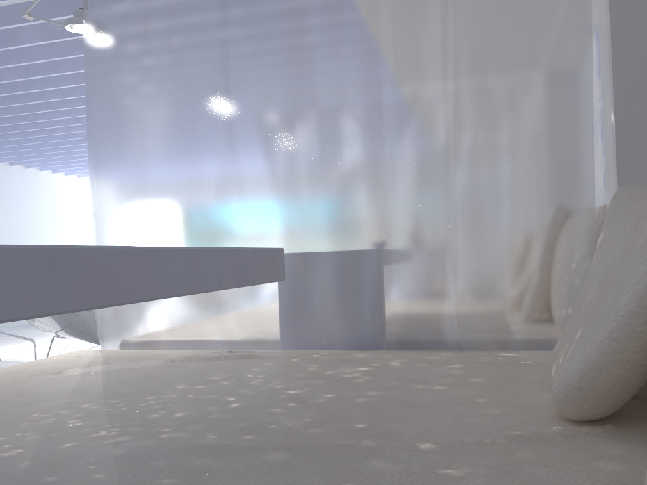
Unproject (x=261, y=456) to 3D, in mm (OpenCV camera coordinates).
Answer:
(-102, 353, 1008)

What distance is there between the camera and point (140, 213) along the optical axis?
8.37 ft

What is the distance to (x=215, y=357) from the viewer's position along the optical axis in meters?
1.97

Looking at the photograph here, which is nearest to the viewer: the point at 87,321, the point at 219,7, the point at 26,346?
the point at 219,7

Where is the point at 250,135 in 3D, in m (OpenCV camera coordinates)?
(-0.29, -0.42, 2.41)

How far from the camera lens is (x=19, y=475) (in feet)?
3.07

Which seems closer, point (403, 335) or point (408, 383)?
point (408, 383)

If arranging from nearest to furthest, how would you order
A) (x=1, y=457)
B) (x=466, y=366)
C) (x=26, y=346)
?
1. (x=1, y=457)
2. (x=466, y=366)
3. (x=26, y=346)

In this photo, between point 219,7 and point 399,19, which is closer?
point 399,19

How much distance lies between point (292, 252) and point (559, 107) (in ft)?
3.54

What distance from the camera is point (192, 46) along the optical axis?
251cm

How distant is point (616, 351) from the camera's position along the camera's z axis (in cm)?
103

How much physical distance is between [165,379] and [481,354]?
979 millimetres

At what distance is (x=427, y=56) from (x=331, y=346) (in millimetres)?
1131

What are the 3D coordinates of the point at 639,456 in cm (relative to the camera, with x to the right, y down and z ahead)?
(48, 33, 95)

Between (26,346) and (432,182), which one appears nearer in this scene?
(432,182)

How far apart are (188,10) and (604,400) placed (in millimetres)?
2158

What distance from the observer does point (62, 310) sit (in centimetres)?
58

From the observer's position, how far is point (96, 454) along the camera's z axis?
1034mm

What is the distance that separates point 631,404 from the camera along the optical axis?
1257mm

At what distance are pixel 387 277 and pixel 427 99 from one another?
67 centimetres

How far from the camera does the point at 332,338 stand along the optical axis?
233 cm

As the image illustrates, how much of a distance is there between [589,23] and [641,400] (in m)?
1.37
